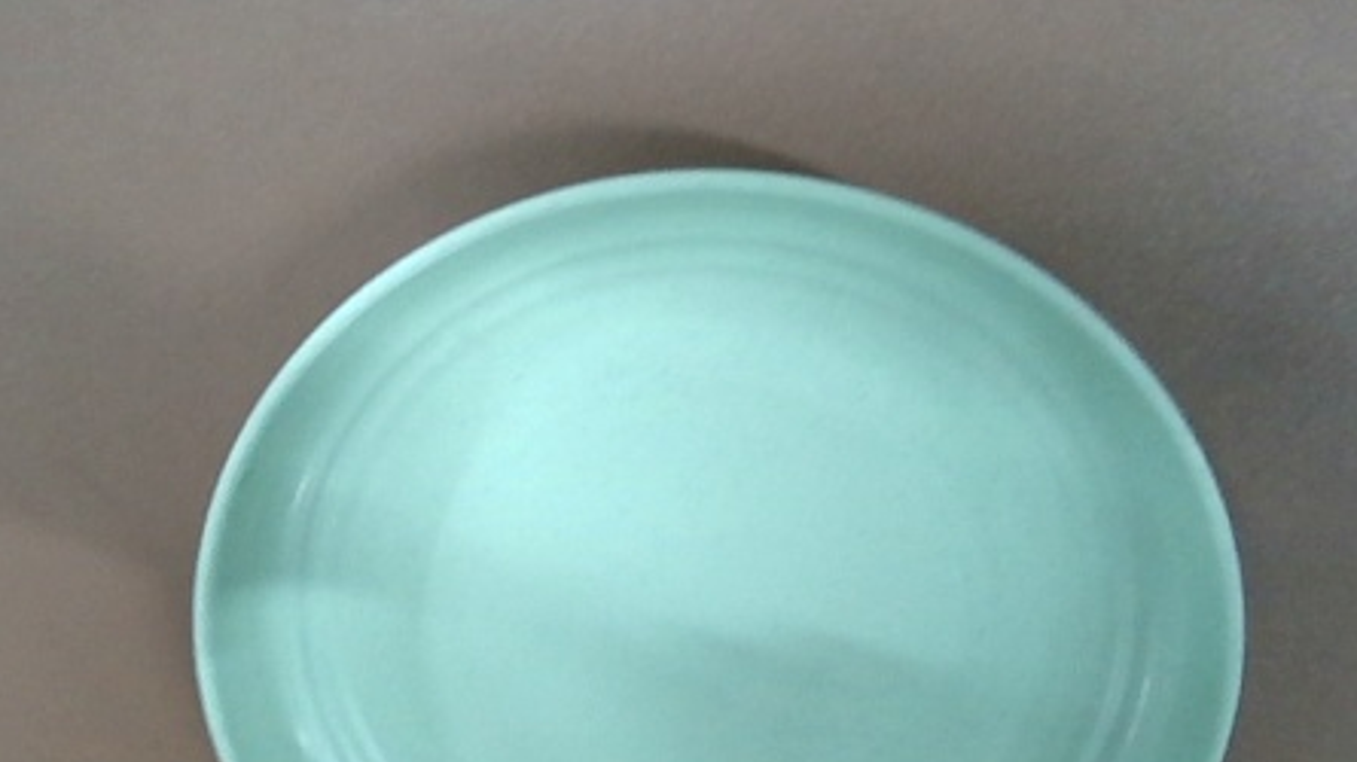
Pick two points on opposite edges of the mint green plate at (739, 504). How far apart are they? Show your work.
Real size ≈ 19.1 cm
Opposite edges: (228, 463), (1234, 712)
Size in the image = √((1234 − 228)² + (712 − 463)²) = 1036 px
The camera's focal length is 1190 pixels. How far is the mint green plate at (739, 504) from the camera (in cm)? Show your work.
Depth = focal length × real size ÷ size in the image = 1190 × 19.1 ÷ 1036 = 21.9 cm
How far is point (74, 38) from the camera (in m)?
0.21
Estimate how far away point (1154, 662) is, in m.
0.23
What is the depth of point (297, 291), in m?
0.23
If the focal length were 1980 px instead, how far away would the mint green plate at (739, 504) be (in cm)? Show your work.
Depth = focal length × real size ÷ size in the image = 1980 × 19.1 ÷ 1036 = 36.5 cm
